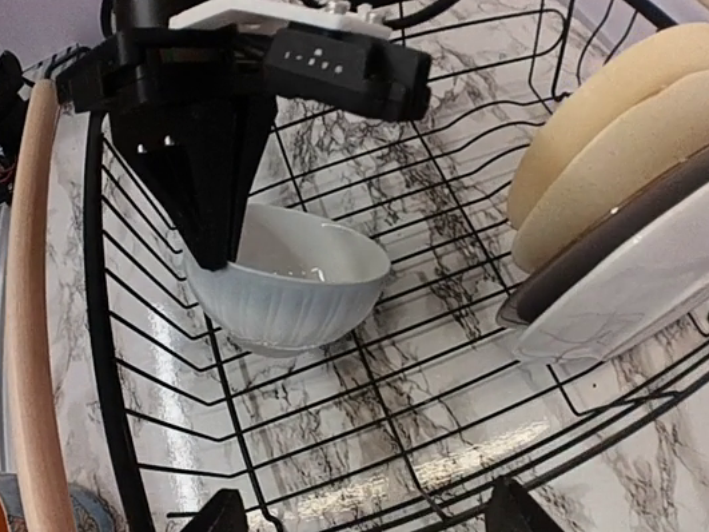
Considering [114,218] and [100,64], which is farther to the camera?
[114,218]

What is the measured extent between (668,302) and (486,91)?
0.340 metres

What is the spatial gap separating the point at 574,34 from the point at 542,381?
445 mm

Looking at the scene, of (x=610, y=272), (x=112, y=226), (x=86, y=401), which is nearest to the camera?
(x=610, y=272)

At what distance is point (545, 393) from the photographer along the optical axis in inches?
12.03

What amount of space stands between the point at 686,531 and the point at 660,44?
32.8 cm

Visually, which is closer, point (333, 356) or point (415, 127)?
point (333, 356)

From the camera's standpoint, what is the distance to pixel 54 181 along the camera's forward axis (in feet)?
1.495

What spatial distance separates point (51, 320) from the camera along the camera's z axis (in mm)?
371

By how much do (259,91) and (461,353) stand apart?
0.764ft

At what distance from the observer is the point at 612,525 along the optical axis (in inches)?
10.02

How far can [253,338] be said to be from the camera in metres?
0.230

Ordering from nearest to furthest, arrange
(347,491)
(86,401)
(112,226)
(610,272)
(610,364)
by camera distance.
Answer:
(610,272) → (347,491) → (610,364) → (86,401) → (112,226)

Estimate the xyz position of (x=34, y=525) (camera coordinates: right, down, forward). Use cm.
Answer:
(-10.6, 8.4, 10.8)

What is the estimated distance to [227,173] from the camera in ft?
0.595

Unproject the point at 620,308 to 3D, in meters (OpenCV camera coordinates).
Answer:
(0.116, 0.018, 0.177)

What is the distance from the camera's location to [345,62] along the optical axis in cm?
12.6

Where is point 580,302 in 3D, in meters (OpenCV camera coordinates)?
(0.095, 0.015, 0.178)

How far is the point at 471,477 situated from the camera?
0.935 feet

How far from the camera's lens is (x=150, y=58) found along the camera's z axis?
13.7 cm

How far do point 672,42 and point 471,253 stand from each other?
22.7 centimetres

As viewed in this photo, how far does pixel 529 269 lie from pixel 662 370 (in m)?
0.168

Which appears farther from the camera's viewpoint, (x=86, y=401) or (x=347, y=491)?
(x=86, y=401)
